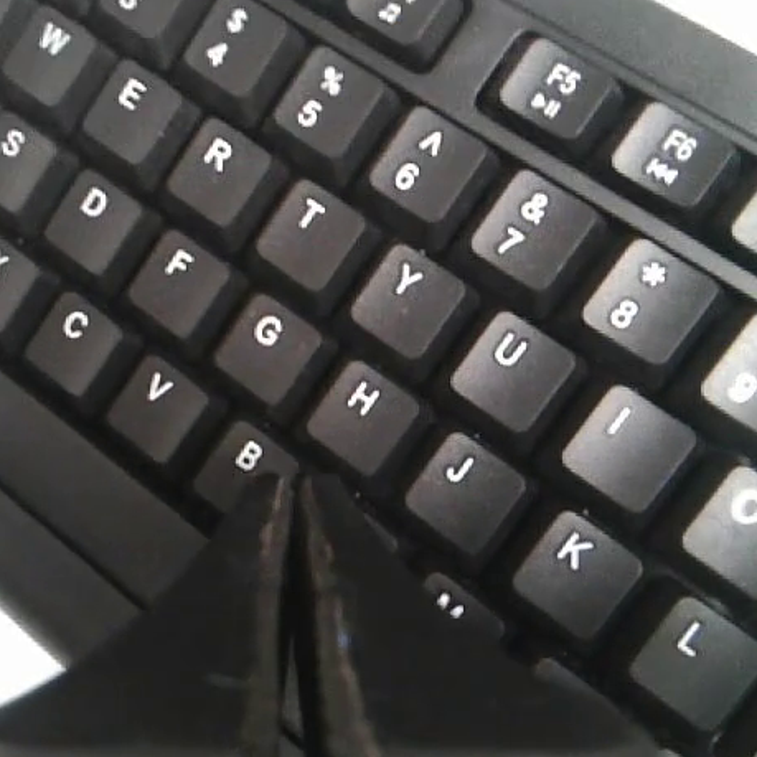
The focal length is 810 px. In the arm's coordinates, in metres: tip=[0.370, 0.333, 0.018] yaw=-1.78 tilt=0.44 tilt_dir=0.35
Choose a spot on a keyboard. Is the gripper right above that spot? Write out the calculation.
Keyboard: at (117, 253)
Spot straight below the gripper: (307, 560)
Error right in the picture ~ -0.035 m
Error up in the picture ~ 0.049 m
Picture right, in the arm's axes = (cos(yaw), sin(yaw)) = (cos(-1.78), sin(-1.78)) = (-0.208, -0.978)
Picture up, in the arm's axes = (-sin(yaw), cos(yaw)) = (0.978, -0.208)
Move = error right * picture right + error up * picture up = -0.035 * (-0.208, -0.978) + 0.049 * (0.978, -0.208) = (0.055, 0.024) m
New position = tip + move = (0.370, 0.333) + (0.055, 0.024) = (0.425, 0.357) m
Length of the move = sqrt(0.055**2 + 0.024**2) = 0.060 m
Lined up (within 0.02 m)? 0.060 >= 0.02, so no
